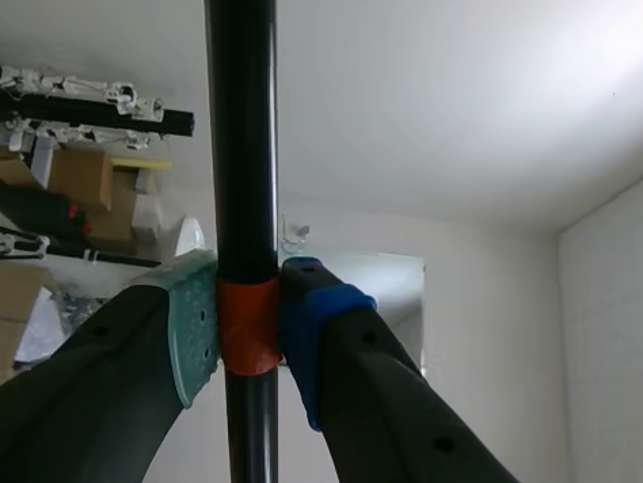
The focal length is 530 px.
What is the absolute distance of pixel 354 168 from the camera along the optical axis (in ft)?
7.693

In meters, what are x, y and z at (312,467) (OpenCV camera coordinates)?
(-0.040, 1.026, 2.374)

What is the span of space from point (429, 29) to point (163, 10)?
30.49 inches

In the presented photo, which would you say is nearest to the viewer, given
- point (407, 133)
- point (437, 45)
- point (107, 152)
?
point (437, 45)

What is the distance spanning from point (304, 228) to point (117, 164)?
36.53 inches

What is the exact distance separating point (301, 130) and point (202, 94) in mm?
405

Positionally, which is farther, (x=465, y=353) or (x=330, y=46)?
(x=465, y=353)

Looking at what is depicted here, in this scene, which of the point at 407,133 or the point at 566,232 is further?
the point at 566,232

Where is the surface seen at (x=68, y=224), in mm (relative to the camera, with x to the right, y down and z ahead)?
(-1012, -68, 2081)

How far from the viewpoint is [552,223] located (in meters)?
2.650

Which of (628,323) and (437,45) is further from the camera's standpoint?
(628,323)

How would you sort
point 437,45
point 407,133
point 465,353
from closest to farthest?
1. point 437,45
2. point 407,133
3. point 465,353

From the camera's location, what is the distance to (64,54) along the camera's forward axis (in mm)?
1777

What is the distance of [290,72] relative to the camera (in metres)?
1.772

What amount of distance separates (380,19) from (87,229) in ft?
4.925

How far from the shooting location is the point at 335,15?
1.525 m

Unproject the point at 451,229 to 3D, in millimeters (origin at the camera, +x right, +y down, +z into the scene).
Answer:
(664, -58, 2767)

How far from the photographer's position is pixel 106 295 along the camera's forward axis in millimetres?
2268

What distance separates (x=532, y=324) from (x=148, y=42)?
2.148m

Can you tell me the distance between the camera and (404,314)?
263.8 centimetres

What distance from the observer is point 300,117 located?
2008 mm

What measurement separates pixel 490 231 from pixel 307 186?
99.5 centimetres

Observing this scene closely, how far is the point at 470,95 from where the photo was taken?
1799mm
